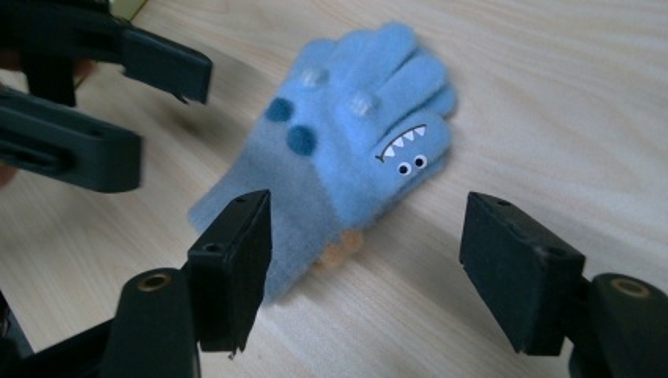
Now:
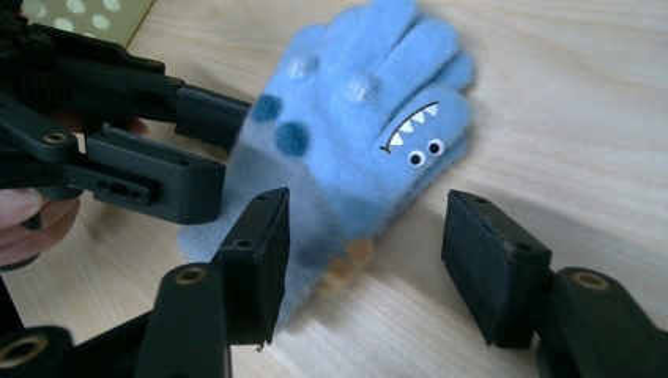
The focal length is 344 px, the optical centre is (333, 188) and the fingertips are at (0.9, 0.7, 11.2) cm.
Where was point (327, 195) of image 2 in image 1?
[328, 190]
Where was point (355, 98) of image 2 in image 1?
[358, 112]
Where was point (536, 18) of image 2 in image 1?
[508, 66]
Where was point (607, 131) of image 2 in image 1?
[549, 164]
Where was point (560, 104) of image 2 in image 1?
[517, 138]
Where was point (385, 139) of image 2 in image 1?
[380, 150]
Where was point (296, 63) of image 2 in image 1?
[310, 74]
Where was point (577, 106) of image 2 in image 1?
[530, 142]
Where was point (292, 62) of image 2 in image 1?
[305, 72]
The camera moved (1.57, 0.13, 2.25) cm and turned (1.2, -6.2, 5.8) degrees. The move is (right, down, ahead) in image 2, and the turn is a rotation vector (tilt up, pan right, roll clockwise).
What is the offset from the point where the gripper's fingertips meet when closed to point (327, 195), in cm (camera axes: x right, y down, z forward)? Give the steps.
Same point in image 1: (328, 190)
Lens distortion: small
Without the rotation = (328, 190) rotated by (-1.2, 6.2, -5.8) degrees = (366, 196)
Shift in x = 366 - 327 = 39 px
Pixels from centre = 366 - 333 = 33 px
Depth = (focal length · move right - pixels from centre · move ahead) / shift = (344 · 1.57 - 33 · 2.25) / 39 = (540.08 - 74.25) / 39 = 465.83 / 39 = 11.9 cm
Right of the camera = (x - centre x) · depth / focal length = (327 - 333) · 11.9 / 344 = -0.2 cm
Down from the camera = (y - centre y) · depth / focal length = (195 - 188) · 11.9 / 344 = 0.2 cm
Offset = (right, down, depth) - fingertips = (-0.2, 0.2, 11.9) - (0.9, 0.7, 11.2) = (-1.1, -0.5, 0.7) cm
Between the fingers? maybe
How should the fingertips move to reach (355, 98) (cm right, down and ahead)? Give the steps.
Same point in image 1: (358, 112)
Lens distortion: small
Without the rotation = (358, 112) rotated by (-1.2, 6.2, -5.8) degrees = (388, 115)
Shift in x = 388 - 355 = 33 px
Pixels from centre = 388 - 333 = 55 px
Depth = (focal length · move right - pixels from centre · move ahead) / shift = (344 · 1.57 - 55 · 2.25) / 33 = (540.08 - 123.75) / 33 = 416.33 / 33 = 12.6 cm
Right of the camera = (x - centre x) · depth / focal length = (355 - 333) · 12.6 / 344 = 0.8 cm
Down from the camera = (y - centre y) · depth / focal length = (98 - 188) · 12.6 / 344 = -3.3 cm
Offset = (right, down, depth) - fingertips = (0.8, -3.3, 12.6) - (0.9, 0.7, 11.2) = (-0.1, -4.0, 1.4) cm
Between the fingers? no
